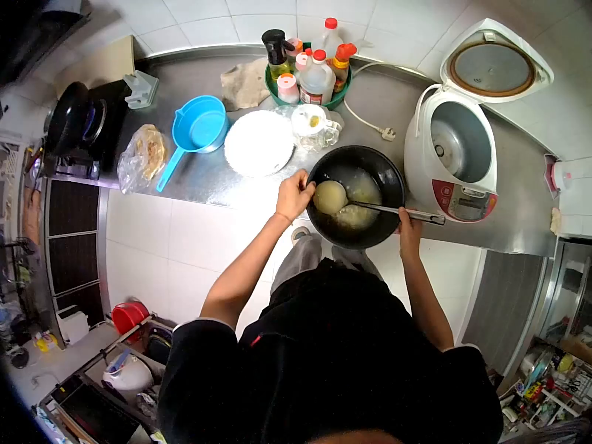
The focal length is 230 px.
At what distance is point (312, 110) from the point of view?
495mm

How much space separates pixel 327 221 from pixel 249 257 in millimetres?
272

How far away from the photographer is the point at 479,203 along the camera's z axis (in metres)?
0.409

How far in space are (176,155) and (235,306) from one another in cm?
45.2

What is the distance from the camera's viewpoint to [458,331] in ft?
5.075

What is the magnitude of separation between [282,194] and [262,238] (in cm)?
10.2

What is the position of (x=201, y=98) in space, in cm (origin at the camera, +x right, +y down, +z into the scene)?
(-29.5, -36.5, 56.9)

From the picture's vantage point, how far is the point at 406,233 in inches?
17.08

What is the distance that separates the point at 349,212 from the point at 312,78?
1.201 ft

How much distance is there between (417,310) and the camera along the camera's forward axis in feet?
1.335

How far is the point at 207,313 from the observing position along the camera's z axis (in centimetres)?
35.9

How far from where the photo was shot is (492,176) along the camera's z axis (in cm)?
43.5

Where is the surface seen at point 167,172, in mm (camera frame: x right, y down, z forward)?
(-371, -138, 565)

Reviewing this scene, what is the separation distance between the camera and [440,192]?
414 mm

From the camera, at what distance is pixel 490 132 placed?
425 millimetres

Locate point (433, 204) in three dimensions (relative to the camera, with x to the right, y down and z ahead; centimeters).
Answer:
(30.8, -3.9, 44.5)

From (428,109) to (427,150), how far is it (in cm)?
11.6

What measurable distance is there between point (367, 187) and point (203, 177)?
0.492 meters
